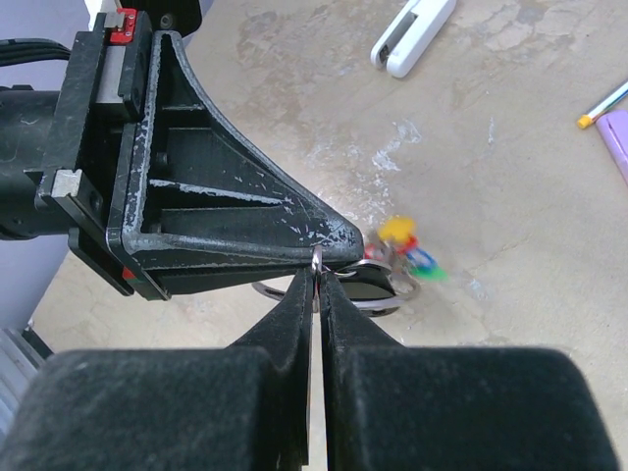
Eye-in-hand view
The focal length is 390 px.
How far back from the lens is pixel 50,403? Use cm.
Around 3.2 cm.
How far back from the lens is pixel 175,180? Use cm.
Around 14.6 cm.
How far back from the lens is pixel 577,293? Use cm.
Around 32.2 cm.
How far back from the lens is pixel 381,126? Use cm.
Around 41.5 cm.
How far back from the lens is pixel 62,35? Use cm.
Around 44.5 cm.
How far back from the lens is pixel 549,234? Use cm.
Around 33.9 cm.
